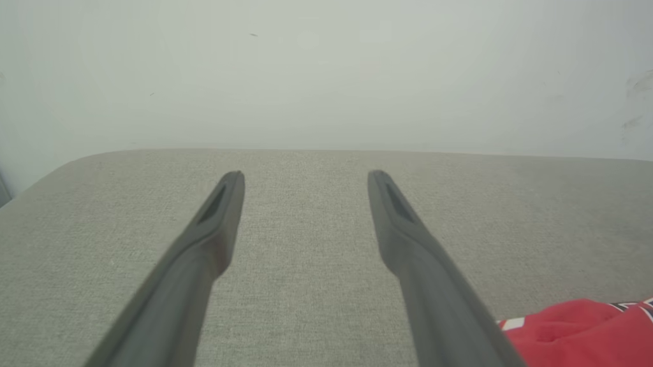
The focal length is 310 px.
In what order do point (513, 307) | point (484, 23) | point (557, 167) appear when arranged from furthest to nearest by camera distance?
1. point (484, 23)
2. point (557, 167)
3. point (513, 307)

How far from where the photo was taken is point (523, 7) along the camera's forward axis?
1.884 feet

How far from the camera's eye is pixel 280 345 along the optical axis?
0.23 meters

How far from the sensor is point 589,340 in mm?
206

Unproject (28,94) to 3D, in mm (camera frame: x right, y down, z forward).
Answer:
(-639, -188, 613)

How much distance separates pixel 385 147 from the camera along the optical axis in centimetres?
70.7

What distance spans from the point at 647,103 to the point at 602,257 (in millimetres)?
638

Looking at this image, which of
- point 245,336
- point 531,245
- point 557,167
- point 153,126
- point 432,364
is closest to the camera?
point 432,364

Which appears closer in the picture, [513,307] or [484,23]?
[513,307]

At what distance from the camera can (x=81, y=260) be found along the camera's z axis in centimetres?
28.1

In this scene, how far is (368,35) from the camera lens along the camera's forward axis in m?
0.59

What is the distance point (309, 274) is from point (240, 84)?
47.0 centimetres

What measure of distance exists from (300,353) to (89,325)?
159mm

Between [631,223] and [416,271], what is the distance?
0.45 m

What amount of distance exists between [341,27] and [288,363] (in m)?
0.55

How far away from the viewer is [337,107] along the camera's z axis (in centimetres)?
65.4

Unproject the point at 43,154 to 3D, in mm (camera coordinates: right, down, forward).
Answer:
(-660, -66, 685)

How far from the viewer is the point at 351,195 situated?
390 mm

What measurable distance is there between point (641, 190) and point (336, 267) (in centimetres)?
46.6

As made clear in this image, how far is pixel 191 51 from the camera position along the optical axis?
585mm

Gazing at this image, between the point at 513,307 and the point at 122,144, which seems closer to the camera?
the point at 513,307

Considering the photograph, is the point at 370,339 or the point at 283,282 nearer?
the point at 370,339

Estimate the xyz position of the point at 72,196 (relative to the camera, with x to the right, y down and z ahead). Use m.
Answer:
(-0.316, 0.017, 0.374)
